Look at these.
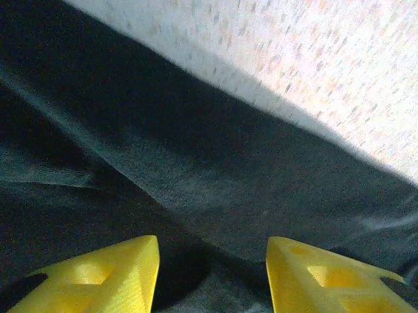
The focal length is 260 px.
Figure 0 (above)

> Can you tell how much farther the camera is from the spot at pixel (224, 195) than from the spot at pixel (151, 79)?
Around 1.2 inches.
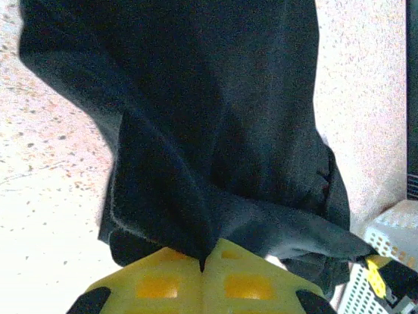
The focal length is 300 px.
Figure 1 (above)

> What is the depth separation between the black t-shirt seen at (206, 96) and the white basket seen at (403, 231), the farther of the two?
Around 11.4 inches.
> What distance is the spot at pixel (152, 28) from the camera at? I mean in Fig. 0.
Around 4.3 inches.
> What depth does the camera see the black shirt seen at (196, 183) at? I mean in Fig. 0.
Around 5.3 inches.
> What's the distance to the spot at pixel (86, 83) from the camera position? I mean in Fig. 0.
Around 4.0 inches.
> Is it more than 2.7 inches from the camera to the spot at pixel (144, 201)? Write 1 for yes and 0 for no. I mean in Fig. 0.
1
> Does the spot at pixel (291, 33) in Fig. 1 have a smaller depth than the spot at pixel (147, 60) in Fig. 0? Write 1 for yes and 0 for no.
0
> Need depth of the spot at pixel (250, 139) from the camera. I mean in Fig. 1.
Around 11.3 inches.
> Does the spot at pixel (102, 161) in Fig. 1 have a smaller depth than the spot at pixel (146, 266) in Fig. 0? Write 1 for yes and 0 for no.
0
